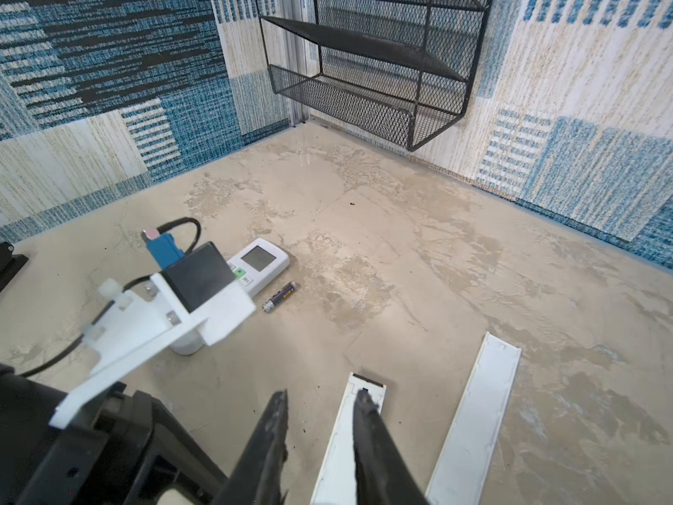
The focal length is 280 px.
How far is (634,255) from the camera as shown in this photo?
1.139 feet

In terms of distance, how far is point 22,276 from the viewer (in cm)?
33.9

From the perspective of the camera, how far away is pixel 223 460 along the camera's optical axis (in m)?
0.209

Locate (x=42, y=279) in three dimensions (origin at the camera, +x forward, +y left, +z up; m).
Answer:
(0.335, 0.370, -0.031)

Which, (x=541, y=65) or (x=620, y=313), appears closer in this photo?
(x=620, y=313)

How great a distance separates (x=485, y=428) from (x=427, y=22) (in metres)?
0.448

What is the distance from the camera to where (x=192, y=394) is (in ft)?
0.792

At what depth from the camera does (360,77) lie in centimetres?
53.7

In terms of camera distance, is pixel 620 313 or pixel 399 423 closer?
pixel 399 423

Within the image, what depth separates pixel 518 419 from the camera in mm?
230

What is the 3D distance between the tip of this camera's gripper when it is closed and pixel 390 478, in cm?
3.7

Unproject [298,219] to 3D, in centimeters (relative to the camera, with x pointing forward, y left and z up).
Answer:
(40.3, 5.6, 4.4)

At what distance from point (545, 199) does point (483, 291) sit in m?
0.203

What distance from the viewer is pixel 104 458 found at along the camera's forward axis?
0.330 feet

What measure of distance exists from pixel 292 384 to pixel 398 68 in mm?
488

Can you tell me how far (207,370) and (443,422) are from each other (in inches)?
8.06

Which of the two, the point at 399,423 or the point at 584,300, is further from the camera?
the point at 584,300

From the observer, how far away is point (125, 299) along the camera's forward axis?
0.135m

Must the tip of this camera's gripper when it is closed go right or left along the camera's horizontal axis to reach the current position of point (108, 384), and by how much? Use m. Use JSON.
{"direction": "left", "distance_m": 0.087}

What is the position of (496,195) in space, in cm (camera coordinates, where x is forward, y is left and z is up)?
(46.1, -25.0, 8.3)

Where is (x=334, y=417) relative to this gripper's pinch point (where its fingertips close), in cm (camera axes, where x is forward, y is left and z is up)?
(13.5, -0.4, -7.4)

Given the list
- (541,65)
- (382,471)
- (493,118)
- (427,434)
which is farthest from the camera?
(493,118)

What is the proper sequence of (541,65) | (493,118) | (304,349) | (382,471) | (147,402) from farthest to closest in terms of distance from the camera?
(493,118) → (541,65) → (304,349) → (147,402) → (382,471)

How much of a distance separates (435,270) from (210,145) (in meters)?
0.525

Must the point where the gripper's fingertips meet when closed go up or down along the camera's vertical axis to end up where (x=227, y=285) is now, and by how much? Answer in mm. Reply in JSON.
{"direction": "up", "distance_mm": 32}

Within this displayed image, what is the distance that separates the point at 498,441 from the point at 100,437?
24.7 centimetres

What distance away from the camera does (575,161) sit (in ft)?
1.235
